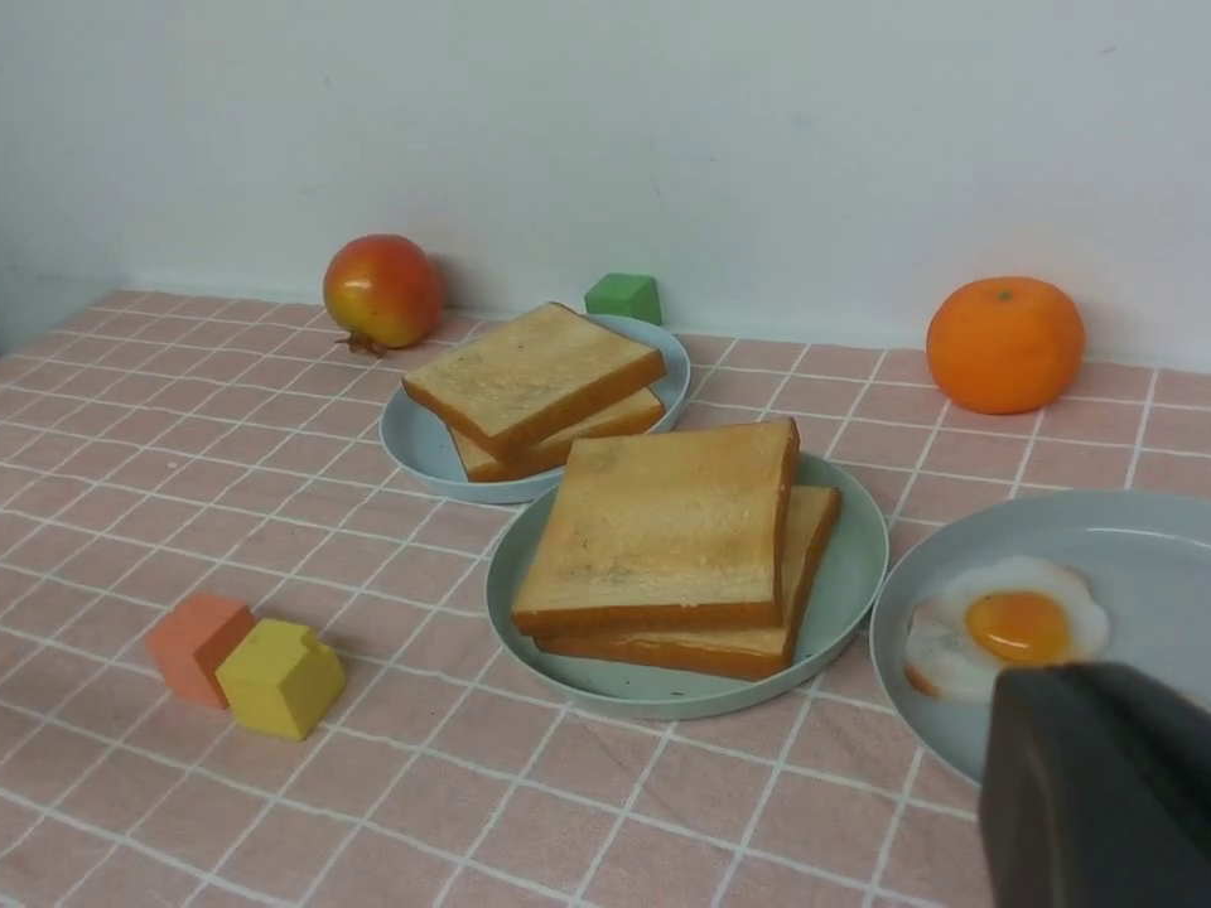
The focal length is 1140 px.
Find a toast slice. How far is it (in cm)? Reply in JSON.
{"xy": [546, 370], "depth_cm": 65.5}
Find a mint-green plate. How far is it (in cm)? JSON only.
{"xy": [631, 691], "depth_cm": 48.4}
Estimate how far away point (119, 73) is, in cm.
82.7
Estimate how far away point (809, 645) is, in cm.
48.4
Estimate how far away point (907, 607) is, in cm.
48.4
